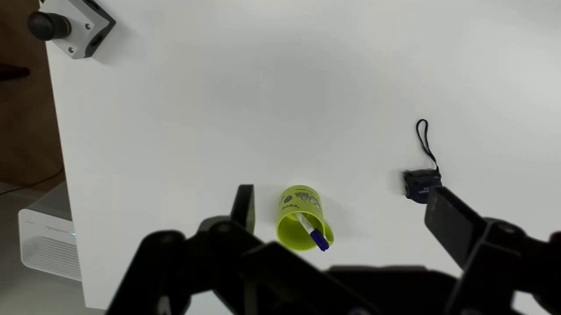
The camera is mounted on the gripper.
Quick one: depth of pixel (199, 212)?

I'd say 667 millimeters.

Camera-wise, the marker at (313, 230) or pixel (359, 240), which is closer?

The marker at (313, 230) is closer to the camera.

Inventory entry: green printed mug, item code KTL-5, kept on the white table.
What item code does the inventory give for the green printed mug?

The item code for the green printed mug is KTL-5.

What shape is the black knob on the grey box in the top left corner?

Round

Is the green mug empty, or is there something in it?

Something is in it

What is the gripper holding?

Nothing

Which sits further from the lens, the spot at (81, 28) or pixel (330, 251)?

Pixel (330, 251), it's more distant.

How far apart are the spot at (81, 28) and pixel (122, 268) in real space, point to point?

It's about 518 millimeters.

